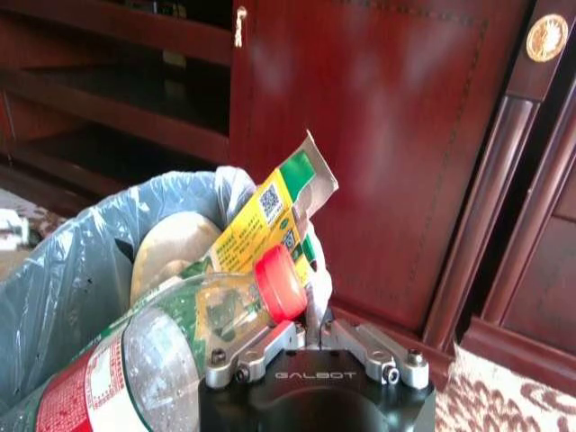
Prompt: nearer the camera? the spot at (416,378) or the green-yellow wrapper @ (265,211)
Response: spot at (416,378)

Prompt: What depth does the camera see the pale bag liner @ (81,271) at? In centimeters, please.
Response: 23

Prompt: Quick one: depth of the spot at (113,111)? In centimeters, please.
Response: 68

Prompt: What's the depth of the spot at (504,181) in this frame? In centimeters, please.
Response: 45

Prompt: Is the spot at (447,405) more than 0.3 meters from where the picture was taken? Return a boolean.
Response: True

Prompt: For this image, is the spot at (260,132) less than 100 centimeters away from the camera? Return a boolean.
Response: True

